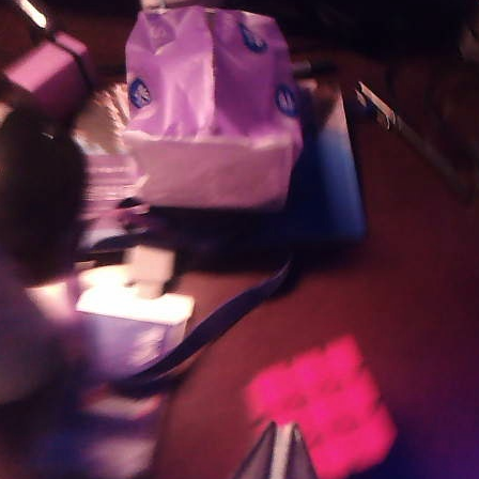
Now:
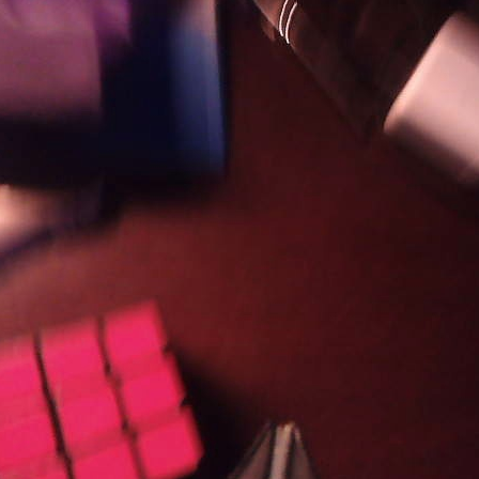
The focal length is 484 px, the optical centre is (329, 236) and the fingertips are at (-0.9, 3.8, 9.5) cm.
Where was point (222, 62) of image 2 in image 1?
[353, 152]
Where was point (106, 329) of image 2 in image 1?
[324, 350]
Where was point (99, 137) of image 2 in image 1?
[281, 223]
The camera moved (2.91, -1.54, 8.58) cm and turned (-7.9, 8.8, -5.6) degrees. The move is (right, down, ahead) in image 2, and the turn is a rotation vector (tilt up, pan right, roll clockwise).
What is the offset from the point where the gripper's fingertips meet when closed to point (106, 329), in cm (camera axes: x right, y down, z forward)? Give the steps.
Match in image 1: (324, 350)
Lens distortion: small
With the camera's turn undone = (324, 350) rotated by (7.9, -8.8, 5.6) degrees = (242, 278)
Disparity in x = 242 - 106 = 136 px
Pixels from centre = 242 - 329 = -87 px
Depth = (focal length · move right - pixels from centre · move ahead) / disparity = (484 · 2.91 - (-87) · 8.58) / 136 = (1408.44 - (-746.46)) / 136 = 2154.9 / 136 = 15.8 cm
Right of the camera = (x - centre x) · depth / focal length = (106 - 329) · 15.8 / 484 = -7.3 cm
Down from the camera = (y - centre y) · depth / focal length = (329 - 236) · 15.8 / 484 = 3.0 cm
Offset = (right, down, depth) - fingertips = (-7.3, 3.0, 15.8) - (-0.9, 3.8, 9.5) = (-6.4, -0.8, 6.3) cm
Is that point where the fingertips would close? no
